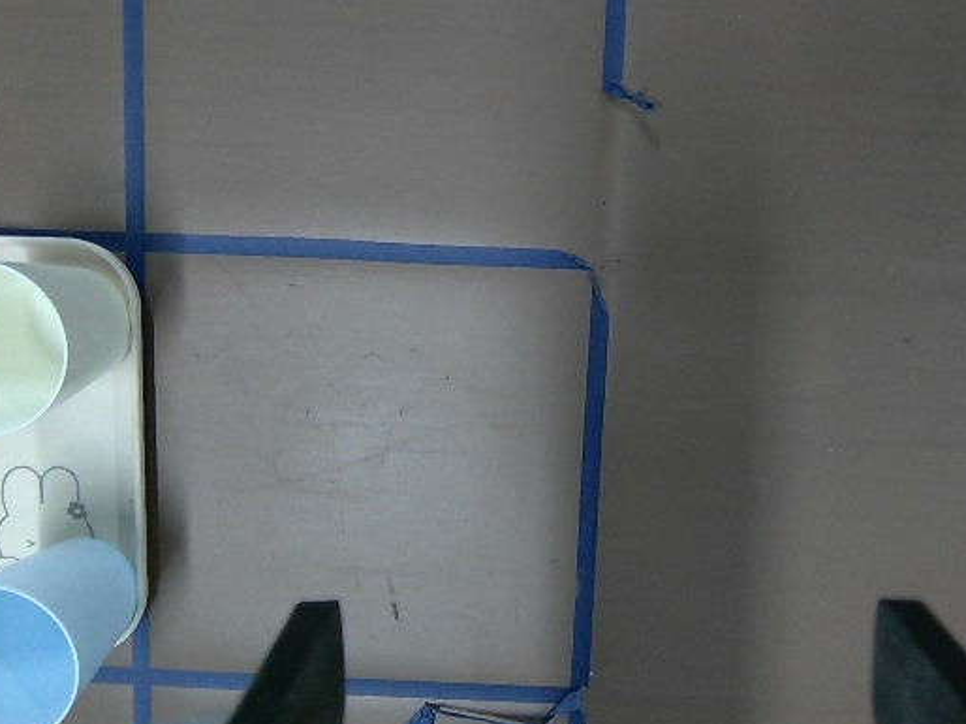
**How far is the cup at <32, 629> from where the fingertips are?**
Looks like 42.3 centimeters.

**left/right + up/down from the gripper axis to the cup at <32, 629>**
You'd move 28.5 centimeters left and 14.5 centimeters down.

